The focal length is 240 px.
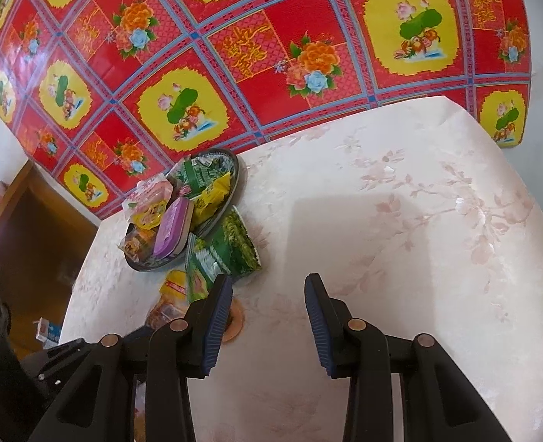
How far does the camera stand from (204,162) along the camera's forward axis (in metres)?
0.254

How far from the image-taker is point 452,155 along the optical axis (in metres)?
0.139

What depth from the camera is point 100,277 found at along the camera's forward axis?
281 mm

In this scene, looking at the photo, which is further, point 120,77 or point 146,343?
point 120,77

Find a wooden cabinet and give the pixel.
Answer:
[38,238]

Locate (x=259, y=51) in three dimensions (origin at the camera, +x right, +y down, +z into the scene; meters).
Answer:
(-0.012, -0.175, 0.199)

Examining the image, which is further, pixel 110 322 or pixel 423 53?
pixel 110 322

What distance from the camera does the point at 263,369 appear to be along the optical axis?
0.125m

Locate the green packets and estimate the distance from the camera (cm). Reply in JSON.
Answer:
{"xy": [231, 249], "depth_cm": 15.4}

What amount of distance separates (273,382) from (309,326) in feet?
0.136

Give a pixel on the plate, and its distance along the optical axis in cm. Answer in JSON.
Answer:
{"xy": [236, 176], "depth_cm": 22.1}

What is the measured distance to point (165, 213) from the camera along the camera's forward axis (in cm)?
22.3

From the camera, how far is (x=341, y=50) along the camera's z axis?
0.622 feet

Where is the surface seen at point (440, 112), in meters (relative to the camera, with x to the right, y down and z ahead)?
(0.168, -0.106, 0.171)

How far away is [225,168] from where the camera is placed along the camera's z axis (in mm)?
266

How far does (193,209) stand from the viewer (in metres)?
0.215

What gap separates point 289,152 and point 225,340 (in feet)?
0.608

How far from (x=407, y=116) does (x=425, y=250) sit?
14.5 cm

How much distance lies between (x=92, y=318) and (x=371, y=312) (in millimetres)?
332

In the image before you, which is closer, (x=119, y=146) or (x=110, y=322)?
(x=110, y=322)
